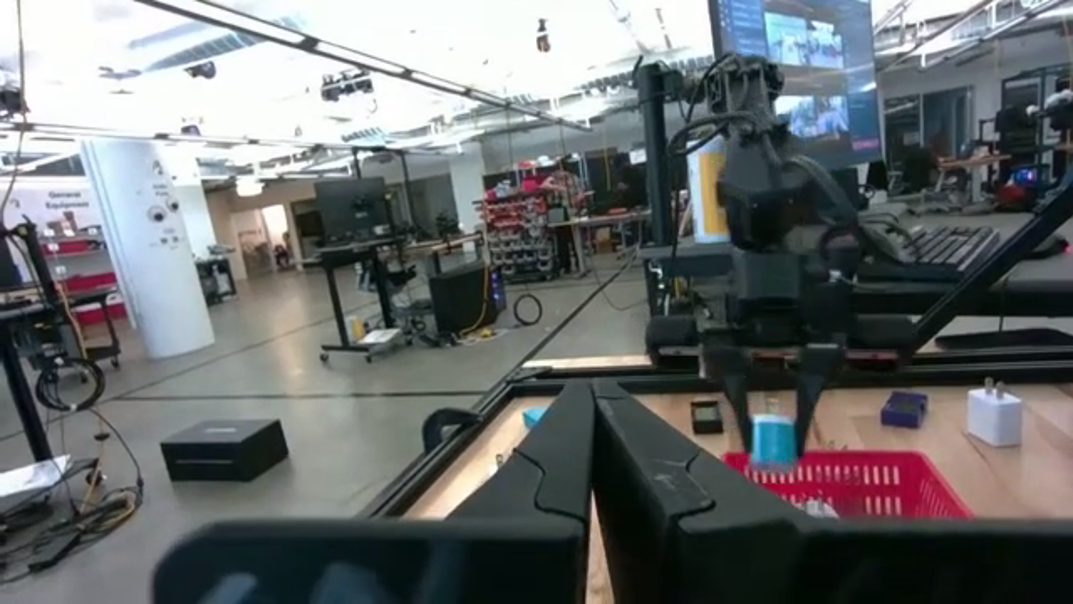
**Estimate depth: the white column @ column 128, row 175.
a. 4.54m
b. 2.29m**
a

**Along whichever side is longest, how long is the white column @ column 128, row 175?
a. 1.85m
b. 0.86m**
a

